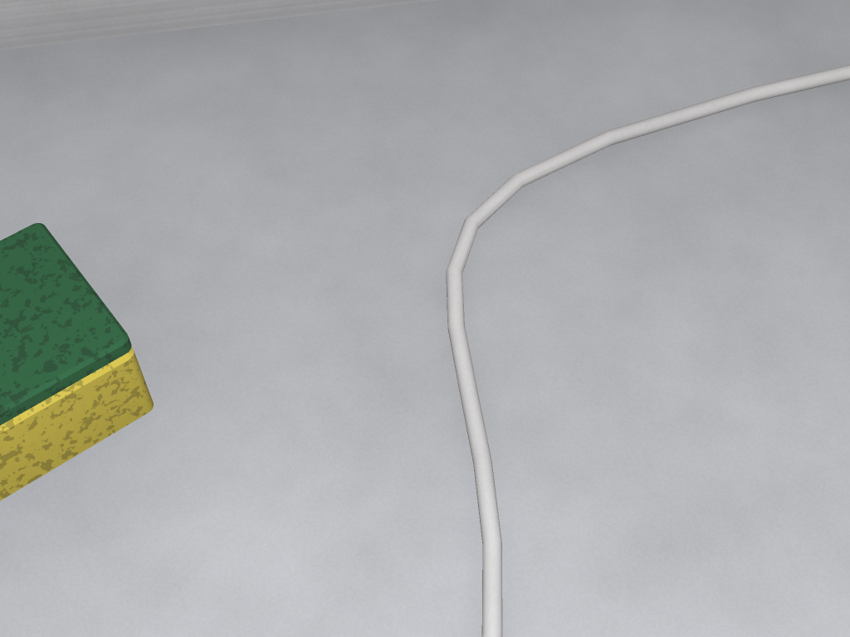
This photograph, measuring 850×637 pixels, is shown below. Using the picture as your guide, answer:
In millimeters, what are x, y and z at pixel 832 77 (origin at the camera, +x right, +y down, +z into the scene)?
(148, -87, 423)

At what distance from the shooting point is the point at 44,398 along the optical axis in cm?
31.1

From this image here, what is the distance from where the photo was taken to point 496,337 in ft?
1.184

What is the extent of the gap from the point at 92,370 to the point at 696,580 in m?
0.172

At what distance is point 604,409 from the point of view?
34.5cm

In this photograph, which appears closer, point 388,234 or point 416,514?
point 416,514

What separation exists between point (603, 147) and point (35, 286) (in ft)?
0.641

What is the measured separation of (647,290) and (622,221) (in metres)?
0.030

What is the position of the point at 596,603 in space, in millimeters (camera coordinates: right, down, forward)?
(45, 75, 308)

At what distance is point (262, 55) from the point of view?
17.38 inches

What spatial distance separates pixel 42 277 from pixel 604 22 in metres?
0.237

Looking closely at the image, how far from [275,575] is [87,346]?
8.0 centimetres

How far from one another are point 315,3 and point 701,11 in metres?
0.150

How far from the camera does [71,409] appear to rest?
32.1 centimetres

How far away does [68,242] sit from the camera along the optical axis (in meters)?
0.387

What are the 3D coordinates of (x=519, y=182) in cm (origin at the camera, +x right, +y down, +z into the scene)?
(3.2, -4.6, 39.4)

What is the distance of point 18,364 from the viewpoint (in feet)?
1.024

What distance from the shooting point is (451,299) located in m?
0.364

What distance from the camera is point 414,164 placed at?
1.331 feet

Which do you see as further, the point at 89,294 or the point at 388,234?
the point at 388,234
